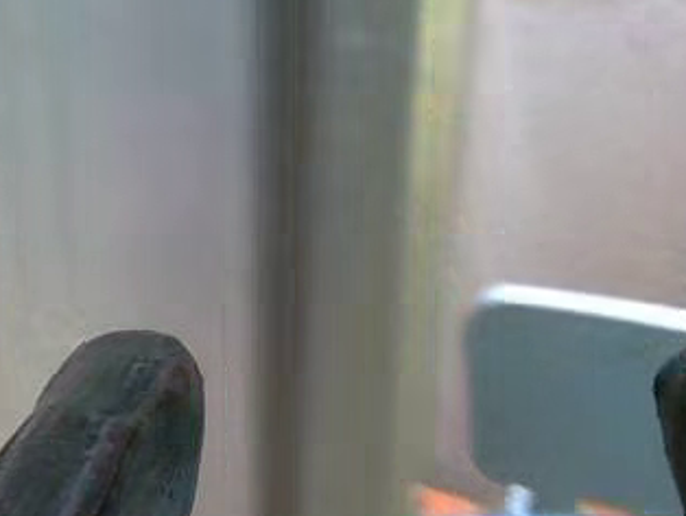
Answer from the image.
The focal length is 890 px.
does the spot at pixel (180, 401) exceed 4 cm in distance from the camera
Yes.
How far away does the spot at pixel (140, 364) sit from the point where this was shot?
~8.7 cm.
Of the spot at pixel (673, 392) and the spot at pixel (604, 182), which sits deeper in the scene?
The spot at pixel (604, 182).
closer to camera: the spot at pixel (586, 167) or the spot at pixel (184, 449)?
The spot at pixel (184, 449).
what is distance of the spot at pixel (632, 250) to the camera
~94.3 cm.
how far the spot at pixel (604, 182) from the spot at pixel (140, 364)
~89.9 cm.
